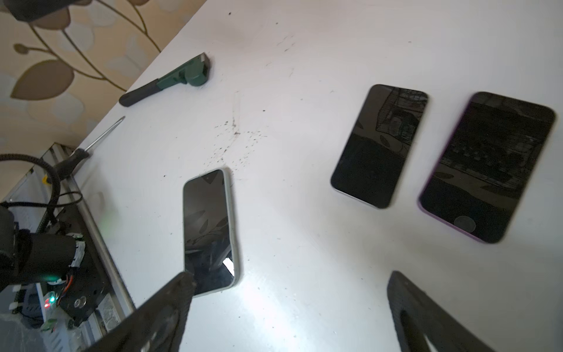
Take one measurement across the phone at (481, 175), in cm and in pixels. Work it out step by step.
Actual size ≈ 14.9 cm
Opposite edges: (455, 228), (519, 100)
Size in the image = √((519 − 455)² + (228 − 100)²) = 143 px
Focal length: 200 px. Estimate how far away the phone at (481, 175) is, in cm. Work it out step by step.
Depth = focal length × actual size ÷ size in the image = 200 × 14.9 ÷ 143 = 20.8 cm
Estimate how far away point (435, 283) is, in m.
0.184
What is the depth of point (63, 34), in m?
0.403
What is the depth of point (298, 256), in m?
0.227
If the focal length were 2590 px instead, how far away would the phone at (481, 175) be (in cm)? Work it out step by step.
Depth = focal length × actual size ÷ size in the image = 2590 × 14.9 ÷ 143 = 269.9 cm
